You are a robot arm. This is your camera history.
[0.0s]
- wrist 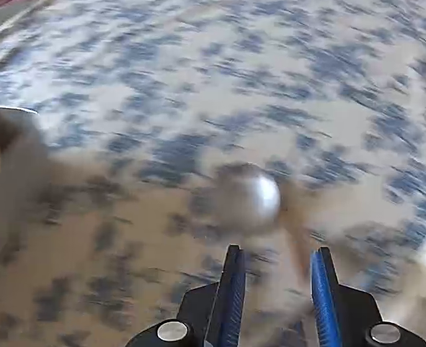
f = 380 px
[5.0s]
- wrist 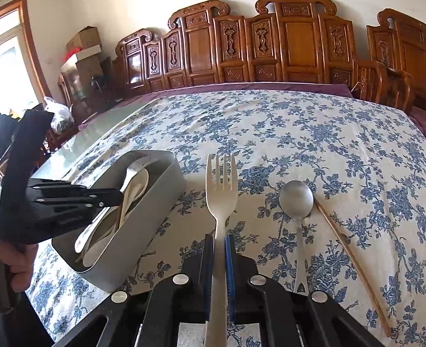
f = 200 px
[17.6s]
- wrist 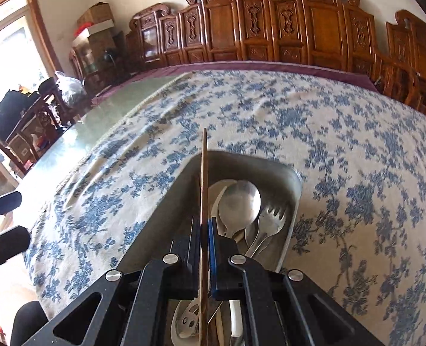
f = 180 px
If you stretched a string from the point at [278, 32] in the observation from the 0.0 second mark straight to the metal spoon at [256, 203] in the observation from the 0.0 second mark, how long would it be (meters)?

0.269

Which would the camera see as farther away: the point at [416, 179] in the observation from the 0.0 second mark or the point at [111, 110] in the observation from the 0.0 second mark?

point at [111, 110] in the observation from the 0.0 second mark

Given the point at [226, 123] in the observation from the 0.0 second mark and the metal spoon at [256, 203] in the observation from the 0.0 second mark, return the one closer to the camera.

metal spoon at [256, 203] in the observation from the 0.0 second mark

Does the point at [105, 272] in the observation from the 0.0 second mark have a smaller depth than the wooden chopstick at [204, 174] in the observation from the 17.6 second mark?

No.

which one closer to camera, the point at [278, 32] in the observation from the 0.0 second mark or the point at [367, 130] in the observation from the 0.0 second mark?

point at [367, 130] in the observation from the 0.0 second mark

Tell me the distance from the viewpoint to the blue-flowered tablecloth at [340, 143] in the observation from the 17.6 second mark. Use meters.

0.252

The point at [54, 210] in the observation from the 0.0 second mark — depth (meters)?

0.278

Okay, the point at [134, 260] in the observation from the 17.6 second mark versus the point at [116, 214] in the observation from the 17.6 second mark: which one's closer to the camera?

point at [134, 260] in the observation from the 17.6 second mark

